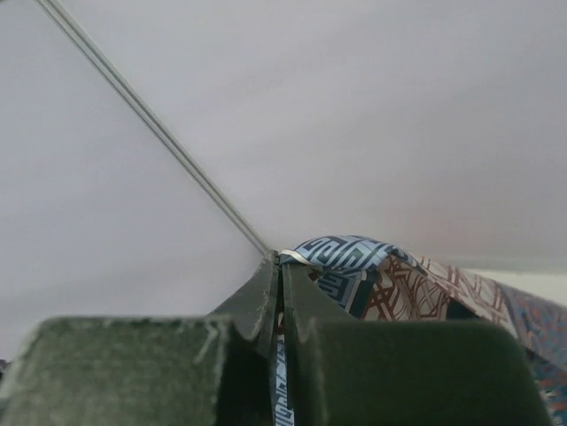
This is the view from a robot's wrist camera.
[INFO] the surface at (x=131, y=102) depth beyond the surface at (x=22, y=111): 17 centimeters
[INFO] distance camera to the surface at (x=386, y=237): 82 centimeters
[INFO] the surface at (x=39, y=253) depth from viewpoint: 74 centimeters
[INFO] camera-nearest of the surface at (x=437, y=156) and the surface at (x=64, y=150): the surface at (x=437, y=156)
[INFO] d(the surface at (x=86, y=94), the surface at (x=64, y=150)): 14 centimeters
[INFO] sensor-to-surface at (x=86, y=94) distance: 79 centimeters
